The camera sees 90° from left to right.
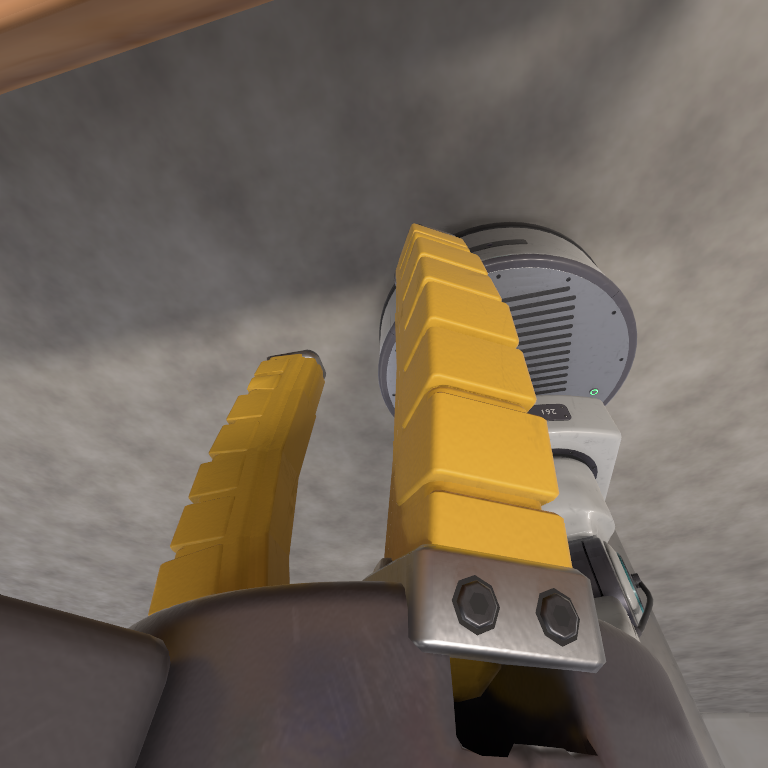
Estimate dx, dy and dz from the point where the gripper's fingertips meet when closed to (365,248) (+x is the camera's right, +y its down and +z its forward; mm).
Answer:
(-47, -321, 792)

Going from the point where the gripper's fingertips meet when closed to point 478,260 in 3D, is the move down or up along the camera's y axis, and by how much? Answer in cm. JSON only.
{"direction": "up", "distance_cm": 2.0}

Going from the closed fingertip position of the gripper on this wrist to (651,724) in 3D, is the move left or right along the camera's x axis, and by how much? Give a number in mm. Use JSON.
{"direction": "right", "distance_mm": 24}

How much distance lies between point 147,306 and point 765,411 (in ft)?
6.404

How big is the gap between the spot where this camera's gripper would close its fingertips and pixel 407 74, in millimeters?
810

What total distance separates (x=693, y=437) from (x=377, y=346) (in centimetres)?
118.1

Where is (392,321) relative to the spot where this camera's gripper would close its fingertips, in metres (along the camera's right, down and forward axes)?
(0.016, -0.124, 0.680)

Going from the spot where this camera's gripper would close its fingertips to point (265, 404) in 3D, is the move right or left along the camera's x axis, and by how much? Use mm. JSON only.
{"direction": "left", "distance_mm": 40}

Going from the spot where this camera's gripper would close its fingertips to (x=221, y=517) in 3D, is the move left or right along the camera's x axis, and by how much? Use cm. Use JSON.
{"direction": "left", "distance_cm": 4.1}

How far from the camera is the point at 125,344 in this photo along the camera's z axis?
1.137 metres

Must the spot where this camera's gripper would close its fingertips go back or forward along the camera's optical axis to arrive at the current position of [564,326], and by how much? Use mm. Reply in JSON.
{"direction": "forward", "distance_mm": 637}

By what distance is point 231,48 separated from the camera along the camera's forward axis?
0.696 meters

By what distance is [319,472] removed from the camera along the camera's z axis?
5.036ft

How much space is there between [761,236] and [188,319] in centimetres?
145.8

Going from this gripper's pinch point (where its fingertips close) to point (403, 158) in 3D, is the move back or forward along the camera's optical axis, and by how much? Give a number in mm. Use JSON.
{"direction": "forward", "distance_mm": 665}

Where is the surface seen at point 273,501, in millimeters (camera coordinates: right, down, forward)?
(-28, 29, 95)

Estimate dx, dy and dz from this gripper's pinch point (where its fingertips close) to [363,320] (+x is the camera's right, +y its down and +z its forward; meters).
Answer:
(-0.059, -0.167, 0.926)

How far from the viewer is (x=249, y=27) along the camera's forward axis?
2.222 feet

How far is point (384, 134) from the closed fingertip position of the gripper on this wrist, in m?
0.809

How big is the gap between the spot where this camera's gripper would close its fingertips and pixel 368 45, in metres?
0.815
